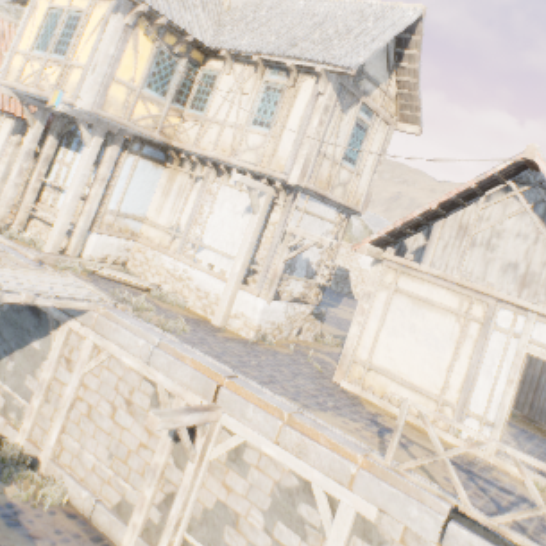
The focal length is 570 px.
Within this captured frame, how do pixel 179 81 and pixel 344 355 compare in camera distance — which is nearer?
pixel 344 355

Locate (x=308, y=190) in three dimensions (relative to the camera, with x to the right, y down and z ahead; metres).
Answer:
(0.99, -2.23, 14.92)

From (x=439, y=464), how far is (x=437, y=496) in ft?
6.27

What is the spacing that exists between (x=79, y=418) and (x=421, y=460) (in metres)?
7.15

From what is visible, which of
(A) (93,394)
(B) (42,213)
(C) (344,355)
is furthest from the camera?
(B) (42,213)

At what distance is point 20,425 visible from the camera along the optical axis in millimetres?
13630

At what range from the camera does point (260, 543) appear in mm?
9951

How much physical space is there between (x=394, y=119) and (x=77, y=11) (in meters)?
9.48

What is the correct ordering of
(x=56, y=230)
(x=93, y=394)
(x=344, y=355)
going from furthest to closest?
(x=56, y=230) → (x=344, y=355) → (x=93, y=394)

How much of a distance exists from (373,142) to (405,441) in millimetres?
8865

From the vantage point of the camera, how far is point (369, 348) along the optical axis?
13045 mm

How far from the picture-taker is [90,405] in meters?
12.5

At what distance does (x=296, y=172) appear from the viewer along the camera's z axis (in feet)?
46.7

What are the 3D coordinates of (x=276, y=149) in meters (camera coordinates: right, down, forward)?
(0.13, -3.25, 14.57)

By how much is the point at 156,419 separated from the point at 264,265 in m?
6.38

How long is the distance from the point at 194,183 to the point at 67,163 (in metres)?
3.97

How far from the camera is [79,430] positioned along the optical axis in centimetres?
1260

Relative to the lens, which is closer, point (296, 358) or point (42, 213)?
point (296, 358)

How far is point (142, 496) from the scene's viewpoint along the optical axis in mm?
11292

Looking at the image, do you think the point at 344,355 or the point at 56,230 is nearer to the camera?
the point at 344,355

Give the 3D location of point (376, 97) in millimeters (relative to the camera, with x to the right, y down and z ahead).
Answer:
(3072, -5192, 16013)

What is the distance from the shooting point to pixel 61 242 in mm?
15929

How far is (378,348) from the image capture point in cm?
1292
